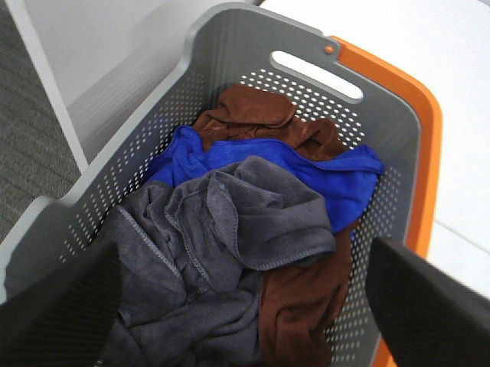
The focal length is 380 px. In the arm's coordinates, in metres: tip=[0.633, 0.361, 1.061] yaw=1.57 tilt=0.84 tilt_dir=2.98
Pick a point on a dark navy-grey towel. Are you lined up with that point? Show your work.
Dark navy-grey towel: at (223, 261)
Where the gripper would land if lowered straight down: (188, 323)
Error right in the image ≈ 0.030 m
Error up in the image ≈ 0.058 m
Image right, in the arm's axes = (cos(yaw), sin(yaw)) = (cos(1.57), sin(1.57)) = (0.001, 1.000)
Image up, in the arm's axes = (-sin(yaw), cos(yaw)) = (-1.000, 0.001)
Move = error right × image right + error up × image up = 0.030 × (0.001, 1.000) + 0.058 × (-1.000, 0.001) = (-0.058, 0.030) m
New position = tip + move = (0.633, 0.361) + (-0.058, 0.030) = (0.575, 0.391) m
Distance to move = √((-0.058)² + 0.030²) = 0.065 m
Lined up (within 0.02 m)? 0.065 ≥ 0.02, so no
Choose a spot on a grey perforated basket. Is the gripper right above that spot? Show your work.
Grey perforated basket: at (230, 46)
Where the gripper would land if lowered straight down: (188, 323)
Error right in the image ≈ 0.026 m
Error up in the image ≈ 0.303 m
Image right, in the arm's axes = (cos(yaw), sin(yaw)) = (cos(1.57), sin(1.57)) = (0.001, 1.000)
Image up, in the arm's axes = (-sin(yaw), cos(yaw)) = (-1.000, 0.001)
Move = error right × image right + error up × image up = 0.026 × (0.001, 1.000) + 0.303 × (-1.000, 0.001) = (-0.303, 0.026) m
New position = tip + move = (0.633, 0.361) + (-0.303, 0.026) = (0.330, 0.387) m
Distance to move = √((-0.303)² + 0.026²) = 0.304 m
Lined up (within 0.02 m)? 0.304 ≥ 0.02, so no
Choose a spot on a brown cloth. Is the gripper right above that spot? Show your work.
Brown cloth: at (256, 111)
Where the gripper would land if lowered straight down: (188, 323)
Error right in the image ≈ 0.069 m
Error up in the image ≈ 0.250 m
Image right, in the arm's axes = (cos(yaw), sin(yaw)) = (cos(1.57), sin(1.57)) = (0.001, 1.000)
Image up, in the arm's axes = (-sin(yaw), cos(yaw)) = (-1.000, 0.001)
Move = error right × image right + error up × image up = 0.069 × (0.001, 1.000) + 0.250 × (-1.000, 0.001) = (-0.250, 0.069) m
New position = tip + move = (0.633, 0.361) + (-0.250, 0.069) = (0.383, 0.430) m
Distance to move = √((-0.250)² + 0.069²) = 0.259 m
Lined up (within 0.02 m)? 0.259 ≥ 0.02, so no
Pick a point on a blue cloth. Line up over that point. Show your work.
Blue cloth: at (329, 172)
Where the gripper would land if lowered straight down: (188, 323)
Error right in the image ≈ 0.155 m
Error up in the image ≈ 0.169 m
Image right, in the arm's axes = (cos(yaw), sin(yaw)) = (cos(1.57), sin(1.57)) = (0.001, 1.000)
Image up, in the arm's axes = (-sin(yaw), cos(yaw)) = (-1.000, 0.001)
Move = error right × image right + error up × image up = 0.155 × (0.001, 1.000) + 0.169 × (-1.000, 0.001) = (-0.169, 0.155) m
New position = tip + move = (0.633, 0.361) + (-0.169, 0.155) = (0.464, 0.516) m
Distance to move = √((-0.169)² + 0.155²) = 0.229 m
Already lined up (within 0.02 m)? 0.229 ≥ 0.02, so no
